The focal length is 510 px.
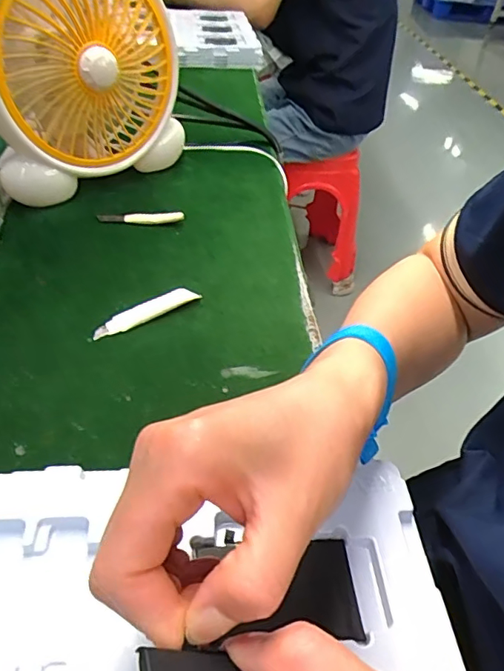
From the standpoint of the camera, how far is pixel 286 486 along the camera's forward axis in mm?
176

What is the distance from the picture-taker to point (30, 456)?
12.80 inches

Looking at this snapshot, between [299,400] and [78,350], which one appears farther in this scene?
[78,350]

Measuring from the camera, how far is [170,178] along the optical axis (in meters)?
0.610

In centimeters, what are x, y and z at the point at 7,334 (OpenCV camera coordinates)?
(-18.7, -0.1, 39.4)

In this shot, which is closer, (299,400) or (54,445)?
(299,400)

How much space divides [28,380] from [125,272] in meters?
0.141

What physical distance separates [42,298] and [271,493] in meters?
0.326

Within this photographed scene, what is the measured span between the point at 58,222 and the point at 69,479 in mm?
306

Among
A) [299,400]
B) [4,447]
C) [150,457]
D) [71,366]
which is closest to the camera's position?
[150,457]

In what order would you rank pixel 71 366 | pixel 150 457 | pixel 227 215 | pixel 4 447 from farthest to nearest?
pixel 227 215
pixel 71 366
pixel 4 447
pixel 150 457

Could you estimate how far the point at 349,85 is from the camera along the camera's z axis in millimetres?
1221

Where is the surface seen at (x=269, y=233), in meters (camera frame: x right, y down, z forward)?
(0.018, -0.105, 0.532)

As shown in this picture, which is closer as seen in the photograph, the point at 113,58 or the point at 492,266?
the point at 492,266

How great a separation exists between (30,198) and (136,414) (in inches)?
12.71

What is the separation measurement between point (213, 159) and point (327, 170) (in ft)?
2.833

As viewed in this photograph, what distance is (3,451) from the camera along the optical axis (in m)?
0.324

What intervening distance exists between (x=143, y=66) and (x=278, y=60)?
1.483 meters

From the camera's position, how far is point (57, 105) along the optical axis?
1.720ft

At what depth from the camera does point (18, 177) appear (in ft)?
1.693

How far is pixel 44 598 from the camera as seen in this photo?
258 mm

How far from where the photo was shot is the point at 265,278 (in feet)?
1.548

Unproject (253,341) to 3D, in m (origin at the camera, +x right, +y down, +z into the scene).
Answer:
(0.001, 0.005, 0.416)
